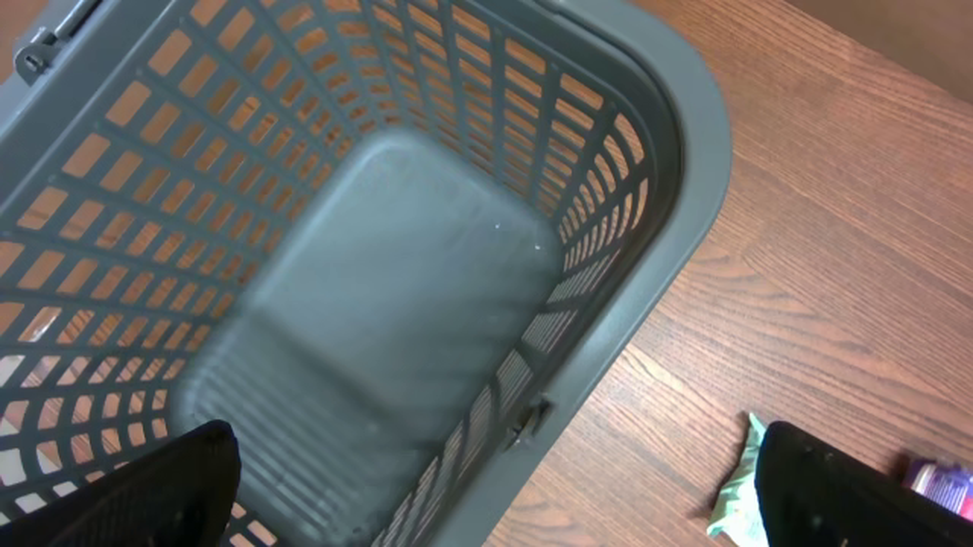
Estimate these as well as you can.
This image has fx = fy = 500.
- Is the grey basket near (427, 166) further left than the gripper is?
- yes
